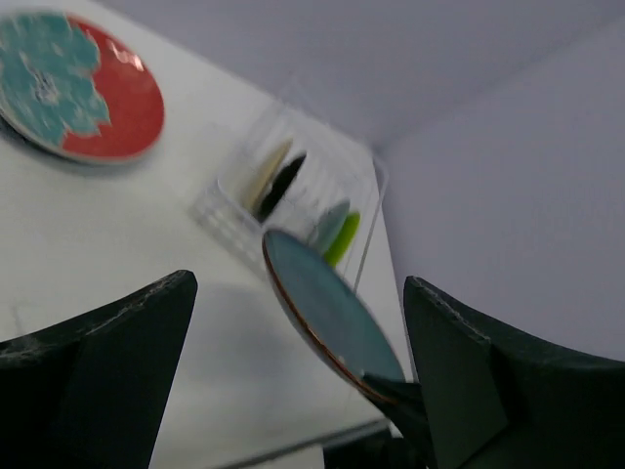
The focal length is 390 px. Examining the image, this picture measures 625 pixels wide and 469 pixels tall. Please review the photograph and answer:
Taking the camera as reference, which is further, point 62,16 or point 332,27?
point 332,27

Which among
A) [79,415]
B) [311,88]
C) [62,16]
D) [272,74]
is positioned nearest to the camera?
[79,415]

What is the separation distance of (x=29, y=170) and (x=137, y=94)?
0.18m

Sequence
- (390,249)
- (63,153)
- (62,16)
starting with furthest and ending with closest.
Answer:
(390,249)
(62,16)
(63,153)

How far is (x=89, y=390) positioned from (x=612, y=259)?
2.903 feet

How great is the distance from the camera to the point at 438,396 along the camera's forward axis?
10.6 cm

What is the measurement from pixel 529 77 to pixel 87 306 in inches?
38.96

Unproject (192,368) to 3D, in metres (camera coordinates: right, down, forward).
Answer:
(-0.167, 0.182, 0.532)

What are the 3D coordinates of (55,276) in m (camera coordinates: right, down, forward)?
(-0.301, 0.044, 0.445)

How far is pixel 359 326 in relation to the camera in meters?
0.43

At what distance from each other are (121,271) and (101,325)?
45.8cm

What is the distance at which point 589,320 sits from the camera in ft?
2.39

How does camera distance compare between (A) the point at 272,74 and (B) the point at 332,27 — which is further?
(A) the point at 272,74

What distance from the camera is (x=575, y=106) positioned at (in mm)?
801

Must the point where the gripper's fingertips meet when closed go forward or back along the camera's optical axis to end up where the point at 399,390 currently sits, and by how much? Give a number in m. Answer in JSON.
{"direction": "forward", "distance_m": 0.189}

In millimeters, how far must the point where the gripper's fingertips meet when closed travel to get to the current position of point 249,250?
530

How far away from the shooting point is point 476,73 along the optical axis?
87.2cm

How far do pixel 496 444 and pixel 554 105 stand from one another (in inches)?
37.95

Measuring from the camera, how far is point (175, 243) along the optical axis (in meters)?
0.57

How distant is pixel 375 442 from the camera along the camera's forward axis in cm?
71.2

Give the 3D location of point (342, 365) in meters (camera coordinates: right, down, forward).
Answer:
(0.025, 0.106, 0.319)

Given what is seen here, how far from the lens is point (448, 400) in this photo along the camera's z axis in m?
0.10

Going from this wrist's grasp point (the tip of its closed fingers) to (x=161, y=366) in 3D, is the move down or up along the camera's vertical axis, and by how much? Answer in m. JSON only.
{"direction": "down", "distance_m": 0.024}

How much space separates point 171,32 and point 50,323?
52.2 cm

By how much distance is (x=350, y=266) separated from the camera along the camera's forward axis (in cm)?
86.8

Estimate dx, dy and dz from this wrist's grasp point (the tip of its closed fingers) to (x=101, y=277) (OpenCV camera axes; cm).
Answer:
(-26.1, 3.2, 33.1)
